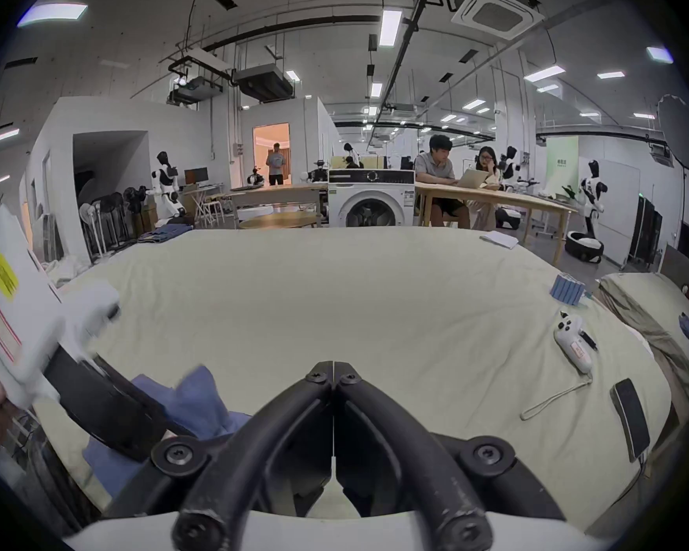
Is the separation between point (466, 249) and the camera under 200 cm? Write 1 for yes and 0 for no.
1
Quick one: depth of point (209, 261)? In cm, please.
~65.0 cm
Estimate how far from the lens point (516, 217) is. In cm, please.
~323.6 cm
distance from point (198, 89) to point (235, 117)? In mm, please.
~1513 mm
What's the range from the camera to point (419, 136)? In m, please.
~6.755 m
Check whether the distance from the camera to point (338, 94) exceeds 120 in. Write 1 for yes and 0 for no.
1
